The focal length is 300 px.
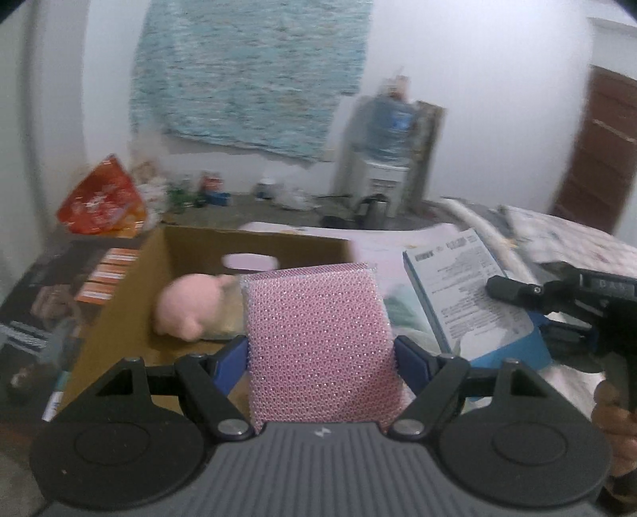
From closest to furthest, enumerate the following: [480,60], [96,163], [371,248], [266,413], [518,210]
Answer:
[266,413] < [371,248] < [518,210] < [96,163] < [480,60]

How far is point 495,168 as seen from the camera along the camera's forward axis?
6.339 feet

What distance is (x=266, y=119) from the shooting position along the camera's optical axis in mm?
1565

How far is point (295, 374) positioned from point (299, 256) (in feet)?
1.02

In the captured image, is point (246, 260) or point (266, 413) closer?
point (266, 413)

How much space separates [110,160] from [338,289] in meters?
1.42

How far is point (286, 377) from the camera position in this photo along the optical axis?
130 millimetres

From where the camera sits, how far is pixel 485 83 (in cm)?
152.2

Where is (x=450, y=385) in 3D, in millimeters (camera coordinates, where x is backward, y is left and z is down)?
(-78, -38, 34)

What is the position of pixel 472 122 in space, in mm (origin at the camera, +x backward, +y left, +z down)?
(-1697, -1056, -1044)

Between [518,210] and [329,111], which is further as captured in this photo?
[329,111]

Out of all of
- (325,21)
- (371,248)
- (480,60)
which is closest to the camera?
(371,248)

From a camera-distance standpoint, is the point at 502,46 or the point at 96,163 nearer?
the point at 96,163

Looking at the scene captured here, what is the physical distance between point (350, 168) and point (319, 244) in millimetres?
1553

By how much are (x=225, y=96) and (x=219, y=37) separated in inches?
14.74

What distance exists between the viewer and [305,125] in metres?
1.63

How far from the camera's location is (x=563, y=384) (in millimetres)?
366

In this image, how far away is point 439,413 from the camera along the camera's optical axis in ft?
0.21

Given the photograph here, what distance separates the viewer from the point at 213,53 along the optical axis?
4.075 feet

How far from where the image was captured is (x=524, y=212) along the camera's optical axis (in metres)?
0.80

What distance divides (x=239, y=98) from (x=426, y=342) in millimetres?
1667

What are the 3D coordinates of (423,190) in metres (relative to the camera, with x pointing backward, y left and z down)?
(-1.845, -0.674, -0.537)

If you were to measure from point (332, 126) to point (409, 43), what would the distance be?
753 millimetres
